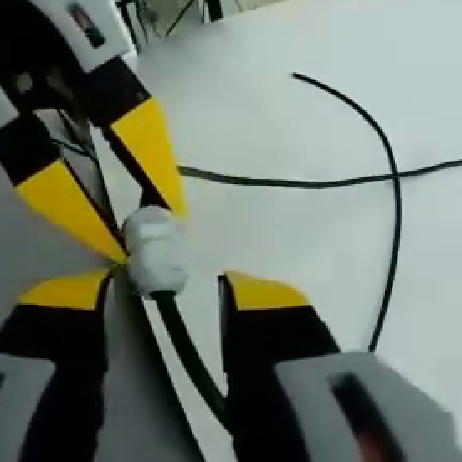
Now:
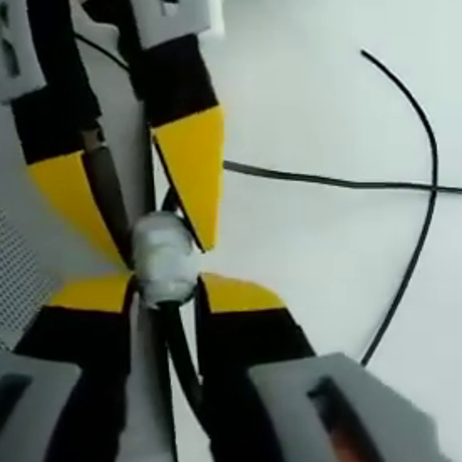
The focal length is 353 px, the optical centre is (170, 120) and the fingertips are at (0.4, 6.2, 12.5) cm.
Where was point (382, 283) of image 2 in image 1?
[371, 275]
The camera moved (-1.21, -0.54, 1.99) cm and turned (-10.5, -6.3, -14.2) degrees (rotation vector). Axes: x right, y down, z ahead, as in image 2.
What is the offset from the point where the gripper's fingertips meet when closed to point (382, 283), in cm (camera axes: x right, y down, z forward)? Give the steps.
Match in image 1: (371, 275)
Lens distortion: too large to triangulate
Depth by eye ~ 25.4 cm
Right of the camera ~ 19.3 cm
Down from the camera ~ 14.8 cm
Offset = (right, down, depth) - fingertips = (19.3, 14.8, 25.4) - (0.4, 6.2, 12.5) = (18.9, 8.6, 12.9) cm
Between the fingers? no
